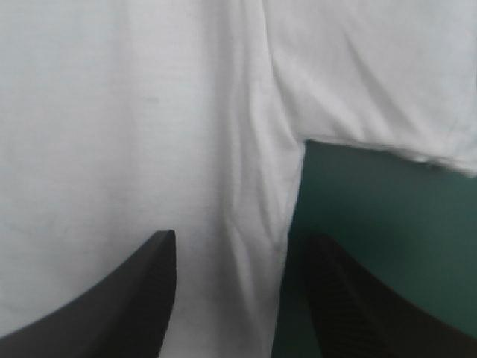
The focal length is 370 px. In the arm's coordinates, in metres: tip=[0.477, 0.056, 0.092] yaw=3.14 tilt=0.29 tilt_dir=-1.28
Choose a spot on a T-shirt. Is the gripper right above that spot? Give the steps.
T-shirt: pixel (154, 115)
Spot straight below the gripper: (243, 249)
Offset right in the image ≈ -0.032 m
Offset up in the image ≈ 0.047 m
Image right, in the arm's axes = (cos(yaw), sin(yaw)) = (cos(3.14), sin(3.14)) = (-1.000, 0.002)
Image up, in the arm's axes = (-sin(yaw), cos(yaw)) = (-0.002, -1.000)
Move = offset right × image right + offset up × image up = -0.032 × (-1.000, 0.002) + 0.047 × (-0.002, -1.000) = (0.032, -0.047) m
New position = tip + move = (0.477, 0.056) + (0.032, -0.047) = (0.509, 0.009) m
Distance to move = √(0.032² + (-0.047)²) = 0.057 m
Lined up (within 0.02 m)? 0.057 ≥ 0.02, so no
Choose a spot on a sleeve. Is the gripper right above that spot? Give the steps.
Sleeve: pixel (375, 74)
Spot straight below the gripper: (243, 249)
Offset right in the image ≈ 0.043 m
Offset up in the image ≈ 0.062 m
Image right, in the arm's axes = (cos(yaw), sin(yaw)) = (cos(3.14), sin(3.14)) = (-1.000, 0.002)
Image up, in the arm's axes = (-sin(yaw), cos(yaw)) = (-0.002, -1.000)
Move = offset right × image right + offset up × image up = 0.043 × (-1.000, 0.002) + 0.062 × (-0.002, -1.000) = (-0.043, -0.062) m
New position = tip + move = (0.477, 0.056) + (-0.043, -0.062) = (0.434, -0.006) m
Distance to move = √((-0.043)² + (-0.062)²) = 0.075 m
Lined up (within 0.02 m)? 0.075 ≥ 0.02, so no
